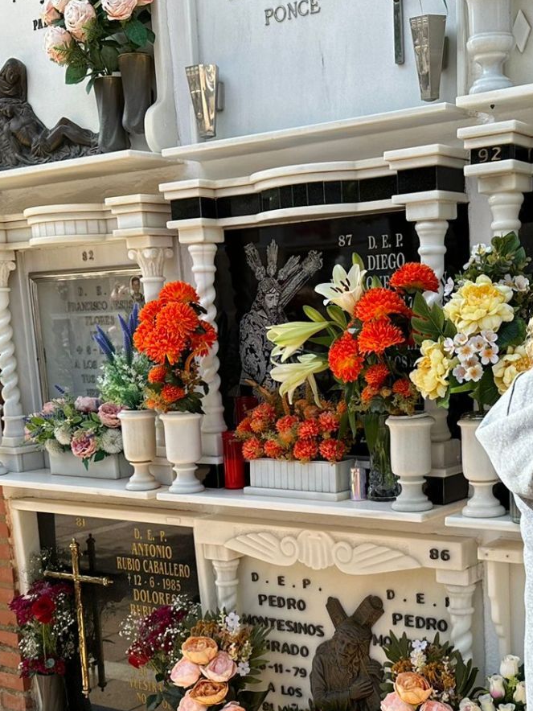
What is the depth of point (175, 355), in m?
3.06
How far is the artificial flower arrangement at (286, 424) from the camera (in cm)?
297.3
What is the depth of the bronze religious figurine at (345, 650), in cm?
310.9
